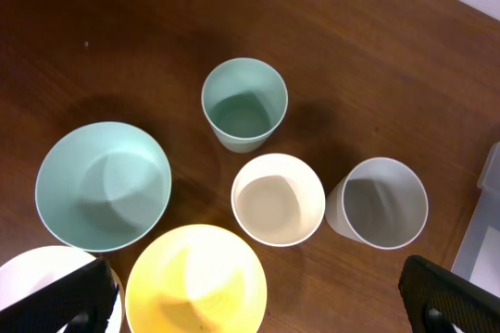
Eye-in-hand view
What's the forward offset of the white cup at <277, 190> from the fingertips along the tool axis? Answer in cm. 21.5 centimeters
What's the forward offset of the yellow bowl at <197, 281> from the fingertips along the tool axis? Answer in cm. 15.0 centimeters
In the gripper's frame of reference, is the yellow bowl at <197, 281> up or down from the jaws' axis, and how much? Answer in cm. Down by 16.5 centimeters
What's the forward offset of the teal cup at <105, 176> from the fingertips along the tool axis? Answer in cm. 21.0 centimeters
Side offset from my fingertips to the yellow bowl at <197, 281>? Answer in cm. Left by 6.4 centimeters
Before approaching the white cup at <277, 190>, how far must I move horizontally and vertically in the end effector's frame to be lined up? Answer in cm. Right by 1.8 centimeters / down by 9.5 centimeters
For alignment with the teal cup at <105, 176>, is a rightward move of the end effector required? No
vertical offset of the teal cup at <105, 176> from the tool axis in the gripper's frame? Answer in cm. Down by 7.6 centimeters
